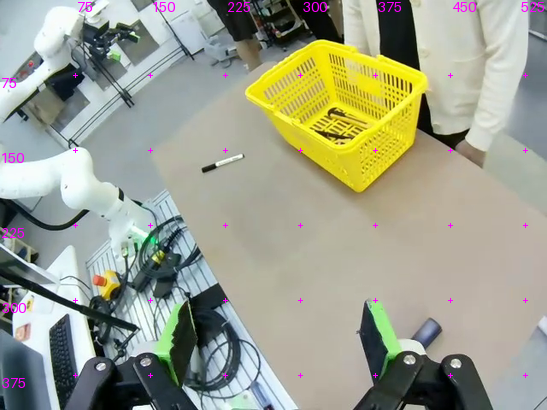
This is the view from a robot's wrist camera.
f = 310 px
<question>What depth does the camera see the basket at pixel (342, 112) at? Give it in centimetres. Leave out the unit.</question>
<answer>80.2</answer>
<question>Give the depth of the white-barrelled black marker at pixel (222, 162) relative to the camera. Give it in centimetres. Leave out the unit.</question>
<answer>87.6</answer>
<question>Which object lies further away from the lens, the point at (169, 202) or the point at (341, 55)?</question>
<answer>point at (169, 202)</answer>
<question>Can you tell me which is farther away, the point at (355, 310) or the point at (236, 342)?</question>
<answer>point at (236, 342)</answer>
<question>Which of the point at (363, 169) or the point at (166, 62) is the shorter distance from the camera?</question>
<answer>point at (363, 169)</answer>
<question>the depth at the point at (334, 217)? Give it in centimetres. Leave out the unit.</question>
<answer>64.9</answer>
